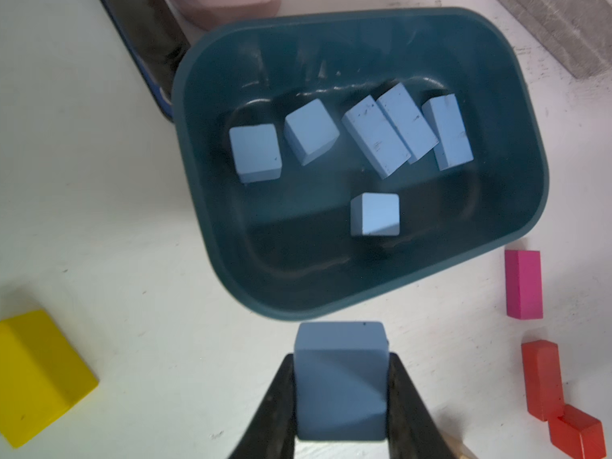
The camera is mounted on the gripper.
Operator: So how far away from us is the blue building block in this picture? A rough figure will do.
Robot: Roughly 8 cm.
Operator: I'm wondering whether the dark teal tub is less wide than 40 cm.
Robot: Yes.
